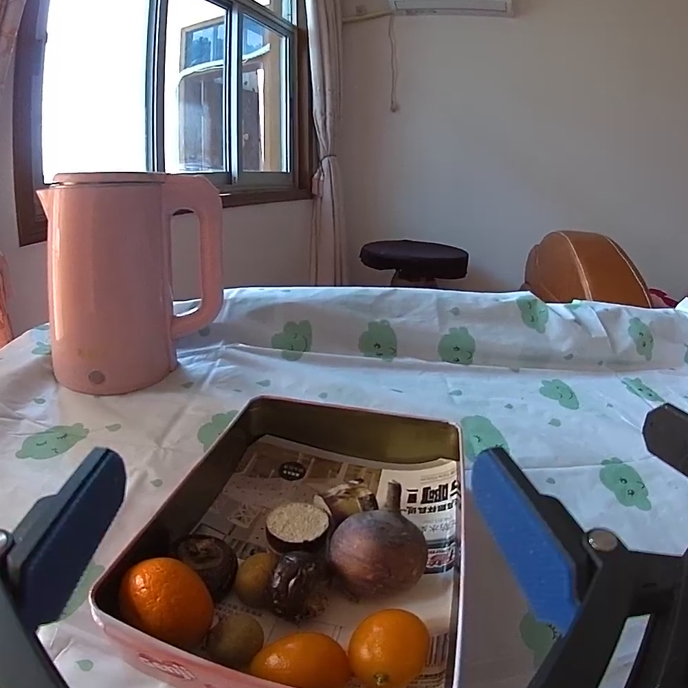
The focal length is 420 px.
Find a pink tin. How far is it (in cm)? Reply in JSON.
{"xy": [344, 430], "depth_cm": 29.2}
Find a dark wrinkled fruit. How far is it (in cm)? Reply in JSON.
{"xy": [299, 579], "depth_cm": 16.4}
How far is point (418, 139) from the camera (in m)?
2.326
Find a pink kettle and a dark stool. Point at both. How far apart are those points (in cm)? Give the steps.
Pink kettle: at (115, 328), depth ≈ 37.8 cm
Dark stool: at (417, 262), depth ≈ 203.7 cm
Difference across the image ≈ 85.4 cm
Depth difference = 203.7 - 37.8 = 165.9 cm
Total distance = √(difference across the image² + depth difference²) = √(85.4² + 165.9²) = 186.6 cm
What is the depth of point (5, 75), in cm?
65.6
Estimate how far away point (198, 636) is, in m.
0.142
